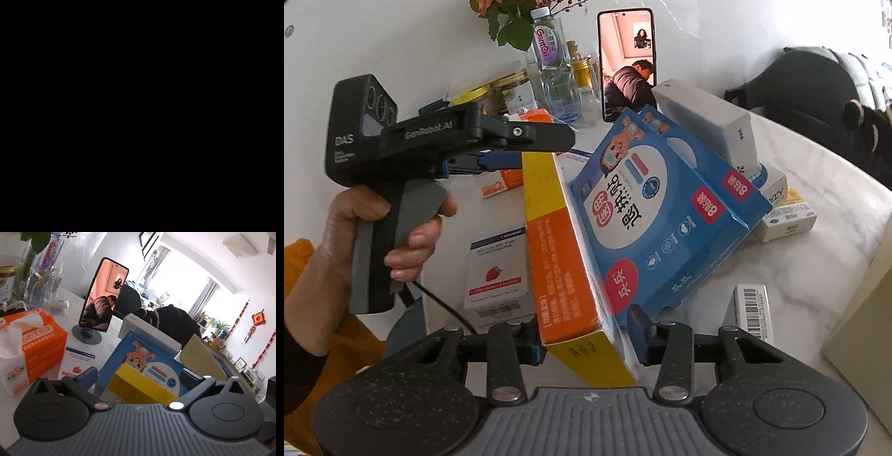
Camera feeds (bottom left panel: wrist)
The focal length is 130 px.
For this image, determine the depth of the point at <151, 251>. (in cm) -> 271.7
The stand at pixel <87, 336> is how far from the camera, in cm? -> 31.8
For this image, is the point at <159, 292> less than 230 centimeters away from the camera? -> no
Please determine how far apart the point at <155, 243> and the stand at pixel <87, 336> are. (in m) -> 3.242
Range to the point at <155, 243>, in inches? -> 98.3
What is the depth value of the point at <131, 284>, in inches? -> 89.0
